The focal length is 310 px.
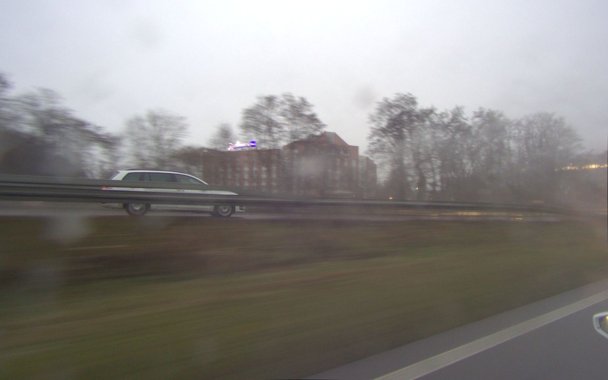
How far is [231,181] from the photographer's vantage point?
8.30 meters

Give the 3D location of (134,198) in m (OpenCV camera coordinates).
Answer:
(-4.25, 0.14, 7.72)

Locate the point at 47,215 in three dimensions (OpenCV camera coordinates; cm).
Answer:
(-548, 47, 661)

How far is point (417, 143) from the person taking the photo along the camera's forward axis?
4842 centimetres

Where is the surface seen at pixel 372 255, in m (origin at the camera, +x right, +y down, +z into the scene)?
(1.73, 1.59, 8.17)

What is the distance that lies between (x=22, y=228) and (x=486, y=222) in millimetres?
14456

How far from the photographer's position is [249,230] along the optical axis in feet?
25.6

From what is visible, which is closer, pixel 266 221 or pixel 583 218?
pixel 266 221

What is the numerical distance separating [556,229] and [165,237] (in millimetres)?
15697

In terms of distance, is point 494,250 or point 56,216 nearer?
point 56,216

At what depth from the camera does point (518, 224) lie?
13.4 metres

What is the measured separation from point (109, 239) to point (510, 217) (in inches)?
606

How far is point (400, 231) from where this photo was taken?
10000 mm

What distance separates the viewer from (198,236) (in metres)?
7.13

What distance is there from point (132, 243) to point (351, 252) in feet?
16.6

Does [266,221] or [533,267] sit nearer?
[533,267]

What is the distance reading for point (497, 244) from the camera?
9.79 metres

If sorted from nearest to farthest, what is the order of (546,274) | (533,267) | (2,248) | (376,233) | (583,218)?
(2,248) → (546,274) → (533,267) → (376,233) → (583,218)

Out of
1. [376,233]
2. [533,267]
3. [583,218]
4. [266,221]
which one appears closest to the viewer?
[533,267]

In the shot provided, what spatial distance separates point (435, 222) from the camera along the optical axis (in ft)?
37.0

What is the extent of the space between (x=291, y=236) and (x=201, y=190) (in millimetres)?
2624

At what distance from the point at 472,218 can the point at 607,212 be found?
11776 millimetres

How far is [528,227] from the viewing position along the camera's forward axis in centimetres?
1311
